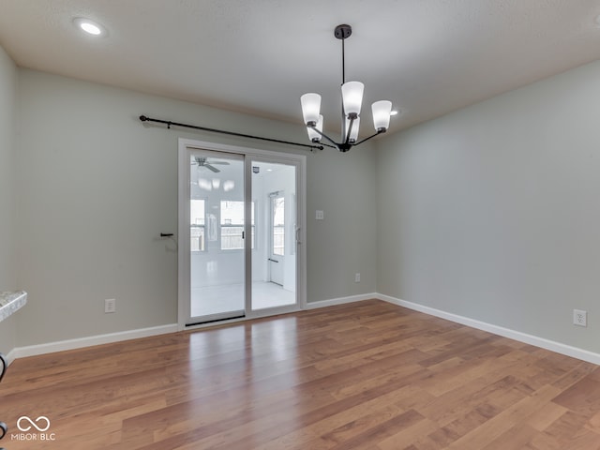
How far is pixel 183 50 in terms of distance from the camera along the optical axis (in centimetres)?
233

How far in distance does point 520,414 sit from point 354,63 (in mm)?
2769

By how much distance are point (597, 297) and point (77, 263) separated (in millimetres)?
4592

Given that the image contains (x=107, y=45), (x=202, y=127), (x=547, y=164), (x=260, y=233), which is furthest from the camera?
(x=260, y=233)

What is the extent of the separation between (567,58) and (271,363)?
3518 millimetres

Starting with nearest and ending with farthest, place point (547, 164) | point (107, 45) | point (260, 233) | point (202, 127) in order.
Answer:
point (107, 45)
point (547, 164)
point (202, 127)
point (260, 233)

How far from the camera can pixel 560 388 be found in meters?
2.05

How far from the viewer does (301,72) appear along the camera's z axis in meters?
2.65

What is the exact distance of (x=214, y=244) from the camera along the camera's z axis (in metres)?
3.53

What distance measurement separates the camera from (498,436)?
159 centimetres

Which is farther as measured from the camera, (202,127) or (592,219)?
(202,127)

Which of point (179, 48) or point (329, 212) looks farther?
point (329, 212)

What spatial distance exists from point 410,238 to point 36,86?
14.5 ft

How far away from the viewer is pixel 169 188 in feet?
10.4

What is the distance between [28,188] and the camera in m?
2.59

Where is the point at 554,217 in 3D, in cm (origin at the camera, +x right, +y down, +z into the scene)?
(232, -6, 267)

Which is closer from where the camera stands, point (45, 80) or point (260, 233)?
point (45, 80)

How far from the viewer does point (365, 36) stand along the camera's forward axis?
2.14 m

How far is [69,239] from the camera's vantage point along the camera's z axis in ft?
8.96

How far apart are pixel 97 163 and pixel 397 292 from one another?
13.2 feet

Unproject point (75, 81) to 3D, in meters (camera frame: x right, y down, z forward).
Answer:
(-2.12, -1.36, 2.76)

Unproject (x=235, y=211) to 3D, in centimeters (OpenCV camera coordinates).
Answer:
(-80, -17, 365)

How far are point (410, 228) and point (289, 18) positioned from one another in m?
3.04
